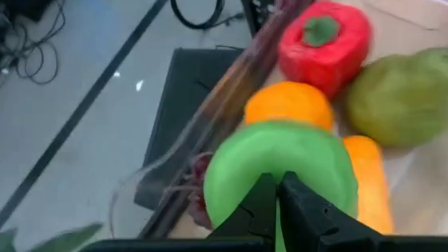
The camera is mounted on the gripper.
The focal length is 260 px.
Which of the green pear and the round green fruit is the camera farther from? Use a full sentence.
For the green pear versus the round green fruit, the deeper object is the green pear.
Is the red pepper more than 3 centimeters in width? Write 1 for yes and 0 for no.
1
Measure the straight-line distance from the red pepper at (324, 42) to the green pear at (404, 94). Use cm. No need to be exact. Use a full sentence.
The 3D distance between the red pepper and the green pear comes to 7 centimeters.
